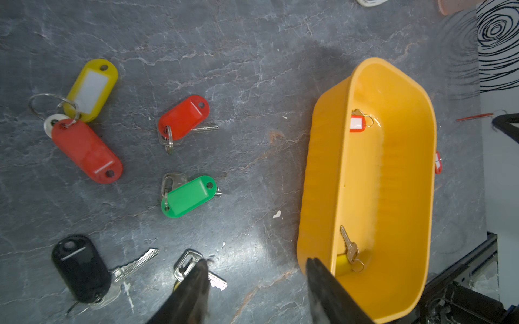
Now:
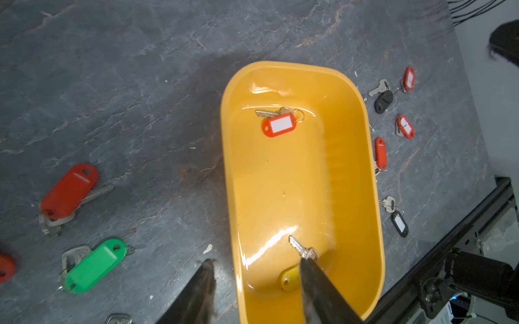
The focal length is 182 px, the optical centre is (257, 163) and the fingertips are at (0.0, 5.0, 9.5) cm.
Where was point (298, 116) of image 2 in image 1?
[368, 121]
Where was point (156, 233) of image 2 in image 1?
[241, 184]
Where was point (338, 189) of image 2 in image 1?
[387, 195]
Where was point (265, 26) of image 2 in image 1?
[357, 35]
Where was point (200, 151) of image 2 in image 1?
[290, 122]
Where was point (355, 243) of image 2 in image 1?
[396, 247]
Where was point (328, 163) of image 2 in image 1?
[381, 171]
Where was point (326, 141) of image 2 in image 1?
[384, 150]
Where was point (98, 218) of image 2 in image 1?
[199, 152]
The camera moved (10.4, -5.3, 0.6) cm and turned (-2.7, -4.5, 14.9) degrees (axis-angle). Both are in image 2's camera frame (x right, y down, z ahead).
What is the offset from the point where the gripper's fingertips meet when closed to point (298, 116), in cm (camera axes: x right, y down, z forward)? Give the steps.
In image 1: (368, 121)
Lens distortion: small
Without the rotation = (368, 121) rotated by (2.7, 4.5, -14.9) degrees = (373, 78)
Parallax in x = 373 − 298 = 75 px
Pixels from centre = 373 − 257 = 116 px
Depth = (focal length × move right − pixels from centre × move ahead) ÷ parallax = (182 × 10.4 − 116 × 0.6) ÷ 75 = (1892.8 − 69.6) ÷ 75 = 1823.2 ÷ 75 = 24.3 cm
Right of the camera ≈ 5.4 cm
Down from the camera ≈ -5.9 cm
Offset = (right, down, depth) − fingertips = (5.4, -5.9, 24.3) − (0.0, 5.0, 9.5) = (5.4, -10.9, 14.8) cm
Would closing now pinch that exact spot? no
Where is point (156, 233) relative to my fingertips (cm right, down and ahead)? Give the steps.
In image 1: (241, 184)
Lens distortion: small
Without the rotation = (241, 184) rotated by (2.7, 4.5, -14.9) degrees = (260, 177)
Parallax in x = 260 − 156 = 104 px
Pixels from centre = 260 − 257 = 3 px
Depth = (focal length × move right − pixels from centre × move ahead) ÷ parallax = (182 × 10.4 − 3 × 0.6) ÷ 104 = (1892.8 − 1.8) ÷ 104 = 1891 ÷ 104 = 18.2 cm
Right of the camera ≈ -10.1 cm
Down from the camera ≈ 6.5 cm
Offset = (right, down, depth) − fingertips = (-10.1, 6.5, 18.2) − (0.0, 5.0, 9.5) = (-10.1, 1.5, 8.7) cm
Would closing now pinch that exact spot? no
